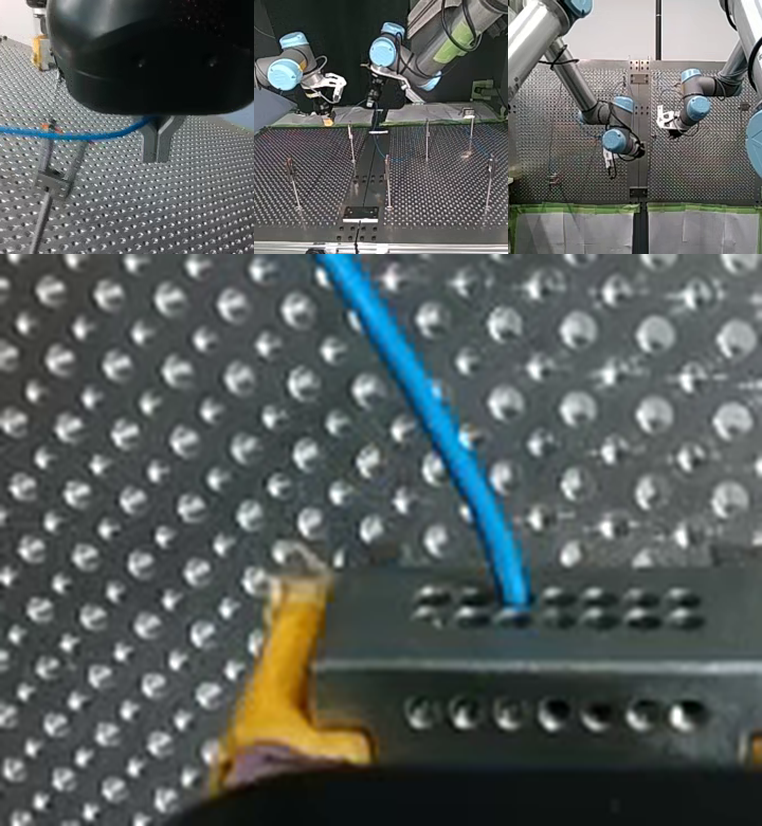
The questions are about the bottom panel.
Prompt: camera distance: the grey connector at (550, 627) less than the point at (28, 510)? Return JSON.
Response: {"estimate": true}

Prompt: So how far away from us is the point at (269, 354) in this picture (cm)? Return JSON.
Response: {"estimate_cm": 37.7}

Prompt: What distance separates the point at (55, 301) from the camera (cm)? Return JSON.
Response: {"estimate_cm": 40.4}

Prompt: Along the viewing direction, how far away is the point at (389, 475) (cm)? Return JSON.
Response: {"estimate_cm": 36.9}

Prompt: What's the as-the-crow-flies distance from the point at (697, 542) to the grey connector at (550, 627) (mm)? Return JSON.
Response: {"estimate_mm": 227}

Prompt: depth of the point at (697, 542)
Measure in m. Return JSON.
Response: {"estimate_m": 0.335}

